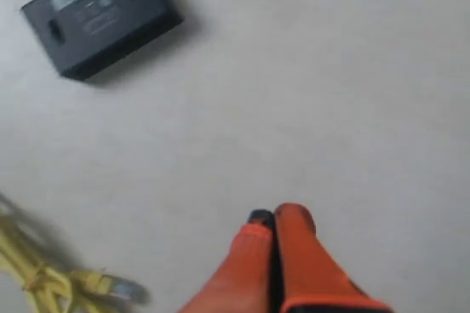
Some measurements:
does the gripper need to shift right to line up with the black network box at [100, 11]

No.

Measured only along the gripper's pointing direction, how far away from the fingertips is the black network box at [100, 11]? (in inches) A rough figure will do.

7 in ahead.

